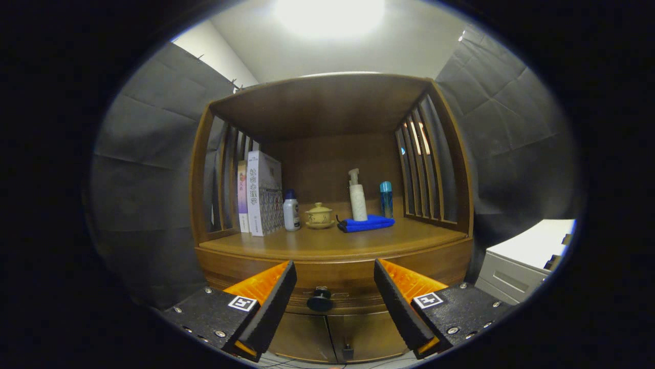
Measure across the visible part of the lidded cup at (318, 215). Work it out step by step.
Real span ~ 8.2 cm
Edges: (305, 216), (333, 215)
Apparent span = sqrt((333 - 305)**2 + (216 - 215)**2) = 28 px
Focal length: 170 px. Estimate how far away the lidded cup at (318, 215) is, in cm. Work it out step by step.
Depth = focal length * real span / apparent span = 170 * 8.2 / 28 = 49.8 cm
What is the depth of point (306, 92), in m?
0.332
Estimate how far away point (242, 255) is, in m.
0.252
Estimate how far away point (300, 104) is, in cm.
38.6
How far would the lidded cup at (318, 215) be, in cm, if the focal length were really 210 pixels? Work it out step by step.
Depth = focal length * real span / apparent span = 210 * 8.2 / 28 = 61.5 cm
